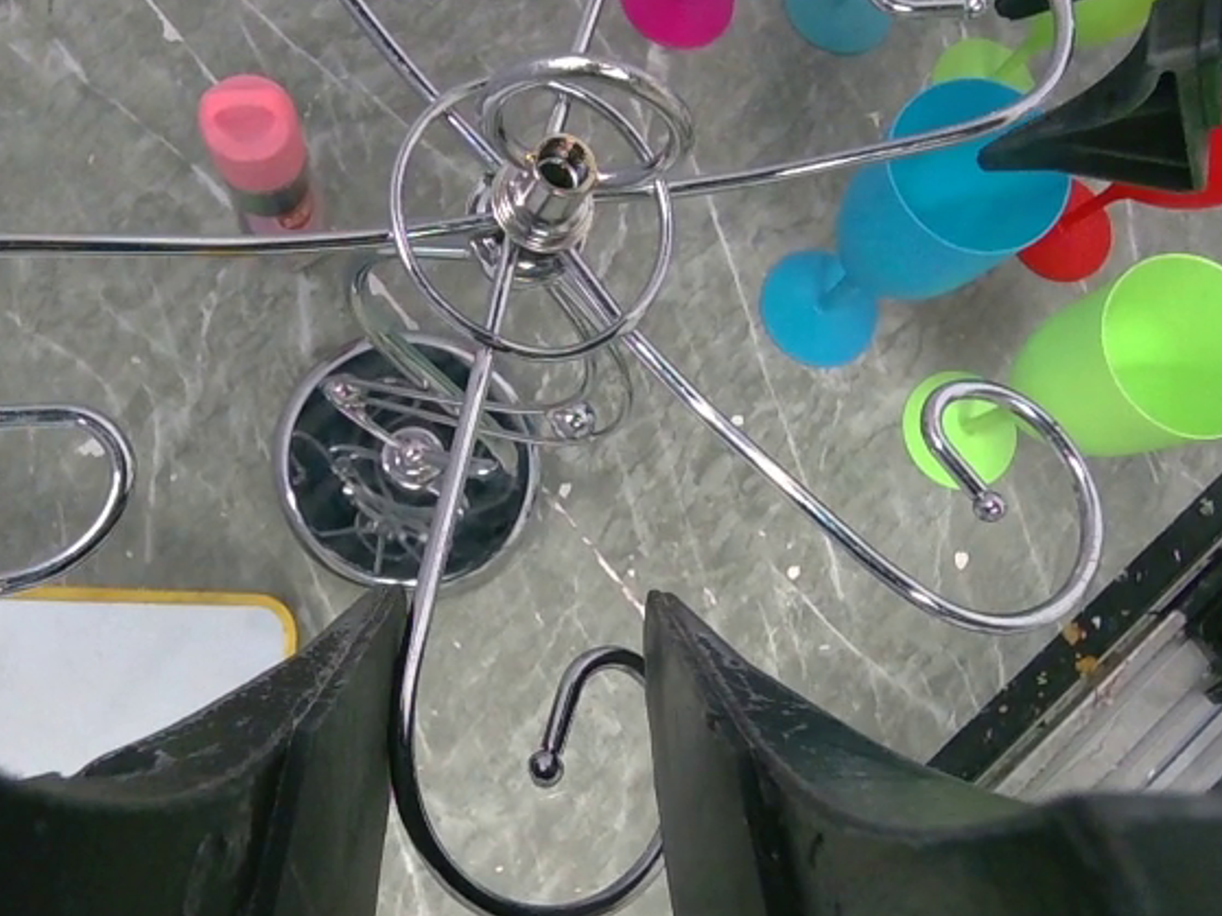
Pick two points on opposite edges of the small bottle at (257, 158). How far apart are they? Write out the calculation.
Real size ≈ 4.0 cm
Endpoints: (220, 172), (304, 141)
Size in pixels = √((304 - 220)² + (172 - 141)²) = 90 px
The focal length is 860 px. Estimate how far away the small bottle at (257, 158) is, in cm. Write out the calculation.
Depth = focal length × real size / size in pixels = 860 × 4.0 / 90 = 38.2 cm
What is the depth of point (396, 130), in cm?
50.9
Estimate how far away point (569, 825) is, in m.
0.462
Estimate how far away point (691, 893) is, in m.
0.114
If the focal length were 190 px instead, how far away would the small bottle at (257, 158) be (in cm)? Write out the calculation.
Depth = focal length × real size / size in pixels = 190 × 4.0 / 90 = 8.4 cm
